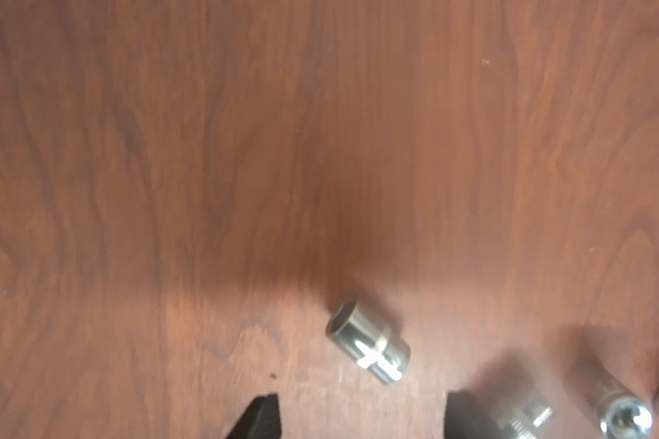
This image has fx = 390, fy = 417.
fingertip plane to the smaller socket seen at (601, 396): 2.4 cm
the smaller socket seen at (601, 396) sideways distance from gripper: right: 7.9 cm
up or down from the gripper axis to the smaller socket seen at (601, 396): down
